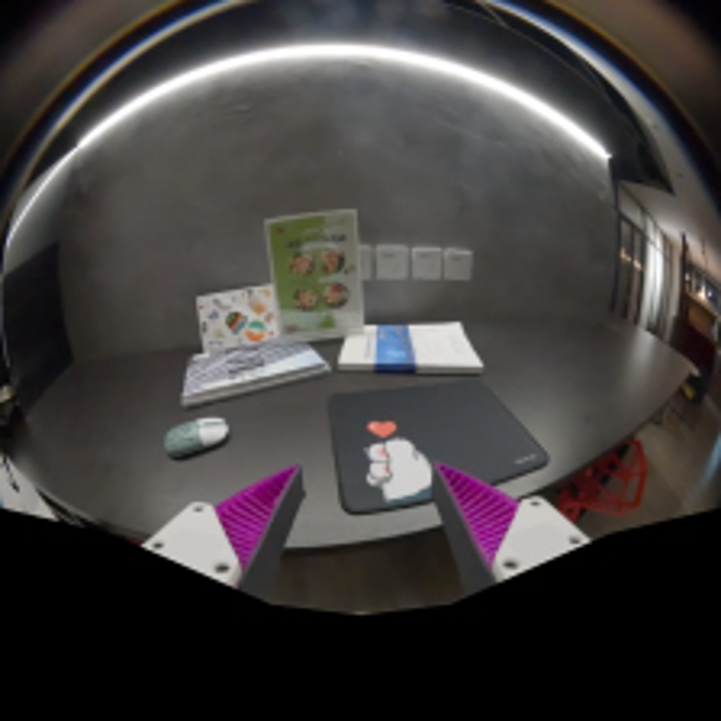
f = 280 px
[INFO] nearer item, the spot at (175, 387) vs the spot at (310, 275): The spot at (175, 387).
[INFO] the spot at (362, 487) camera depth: 0.301 m.
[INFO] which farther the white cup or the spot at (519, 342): White cup not found.
